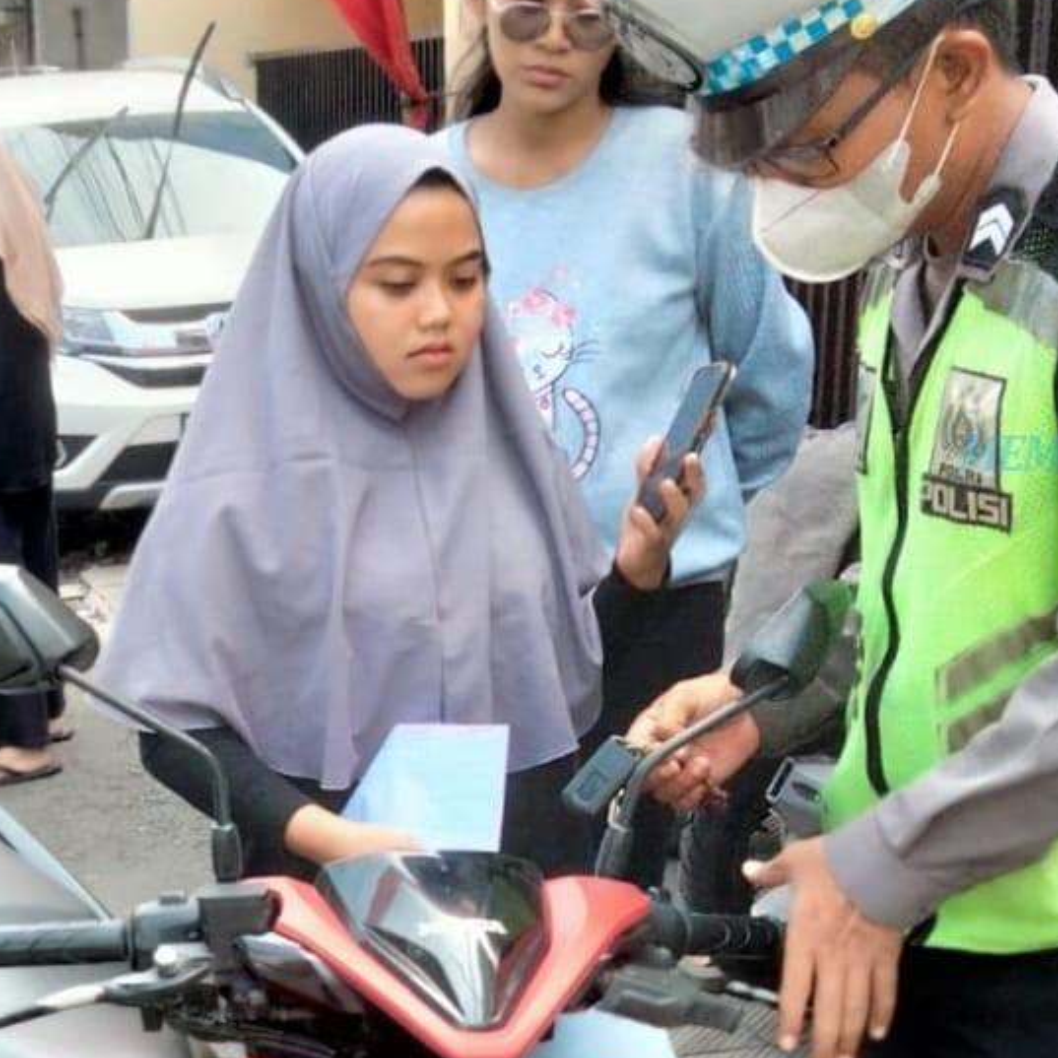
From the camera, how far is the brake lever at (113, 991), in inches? Around 53 in
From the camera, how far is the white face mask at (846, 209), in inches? Around 60 in
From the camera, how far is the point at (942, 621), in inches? Around 58 in
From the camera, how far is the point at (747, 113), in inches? Around 58 in
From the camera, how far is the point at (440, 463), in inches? Around 71 in
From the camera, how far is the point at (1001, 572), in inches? Around 57 in
